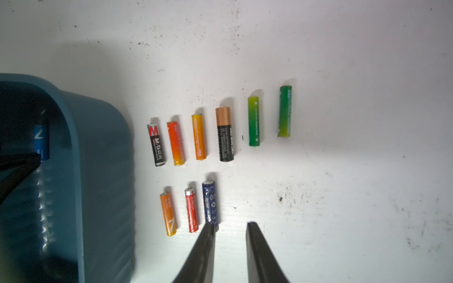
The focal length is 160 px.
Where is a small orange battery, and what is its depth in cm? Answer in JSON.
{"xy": [165, 197], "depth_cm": 16.9}
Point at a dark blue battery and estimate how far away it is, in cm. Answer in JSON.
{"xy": [208, 185], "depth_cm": 15.7}
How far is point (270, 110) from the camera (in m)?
0.150
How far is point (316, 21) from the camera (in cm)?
13.7
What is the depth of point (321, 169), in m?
0.146
